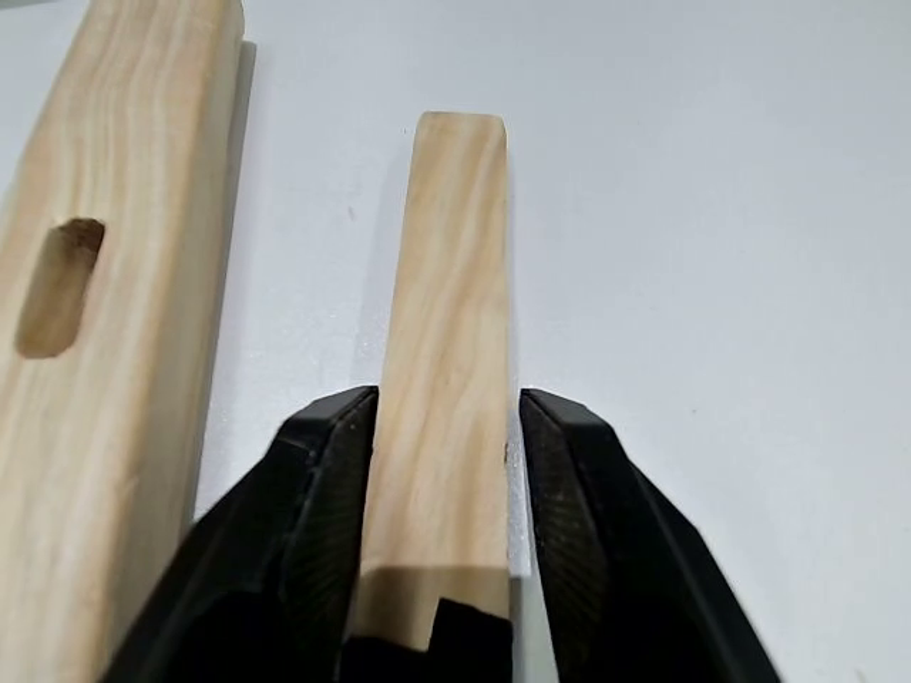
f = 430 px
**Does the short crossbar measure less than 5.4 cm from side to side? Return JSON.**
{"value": true}

